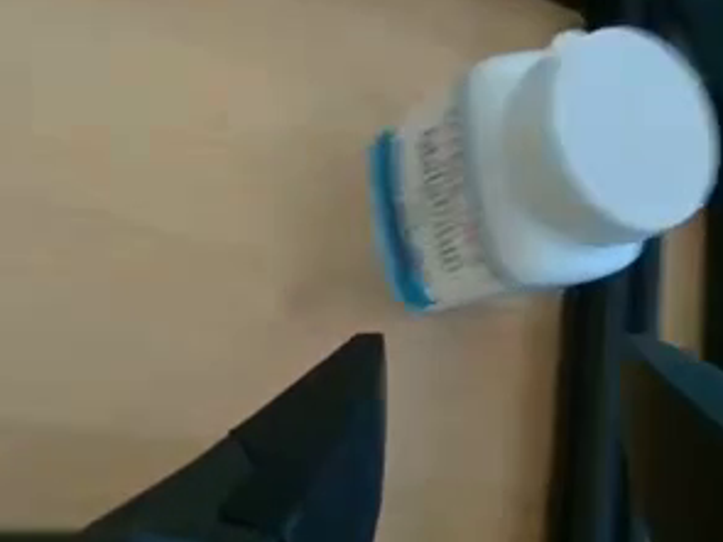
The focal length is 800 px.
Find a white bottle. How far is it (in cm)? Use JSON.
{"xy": [552, 163], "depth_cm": 14.3}
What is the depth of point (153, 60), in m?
0.193
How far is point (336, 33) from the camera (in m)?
0.217
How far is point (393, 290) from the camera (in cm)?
21.0
